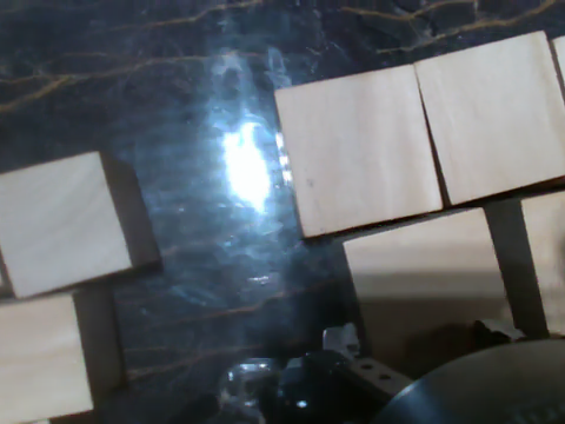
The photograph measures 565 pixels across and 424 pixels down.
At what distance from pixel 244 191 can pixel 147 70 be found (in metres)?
0.080

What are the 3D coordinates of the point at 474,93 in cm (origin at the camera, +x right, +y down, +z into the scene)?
(8.4, -5.2, 22.8)

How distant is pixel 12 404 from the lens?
0.231 meters

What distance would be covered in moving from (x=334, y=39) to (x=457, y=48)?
6.8 centimetres

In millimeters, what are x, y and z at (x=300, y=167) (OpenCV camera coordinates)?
(8, -19, 228)

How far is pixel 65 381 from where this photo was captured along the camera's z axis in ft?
0.759

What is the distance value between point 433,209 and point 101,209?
14.1 centimetres

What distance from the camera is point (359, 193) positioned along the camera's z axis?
22.6 centimetres

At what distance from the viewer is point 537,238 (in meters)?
0.228

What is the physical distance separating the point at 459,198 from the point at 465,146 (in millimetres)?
23

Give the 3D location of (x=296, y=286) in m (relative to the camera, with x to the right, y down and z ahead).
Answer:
(0.007, 0.040, 0.283)

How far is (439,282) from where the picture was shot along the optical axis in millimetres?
227

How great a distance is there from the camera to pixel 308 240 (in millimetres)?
283

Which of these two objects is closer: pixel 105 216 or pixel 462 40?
pixel 105 216

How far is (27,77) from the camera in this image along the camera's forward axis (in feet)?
0.930

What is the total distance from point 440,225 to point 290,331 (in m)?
0.102

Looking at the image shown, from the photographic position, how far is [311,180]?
0.227m

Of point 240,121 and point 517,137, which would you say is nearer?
point 517,137

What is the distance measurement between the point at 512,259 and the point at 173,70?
0.639ft

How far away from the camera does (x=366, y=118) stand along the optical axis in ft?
0.745

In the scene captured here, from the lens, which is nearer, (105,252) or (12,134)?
(105,252)
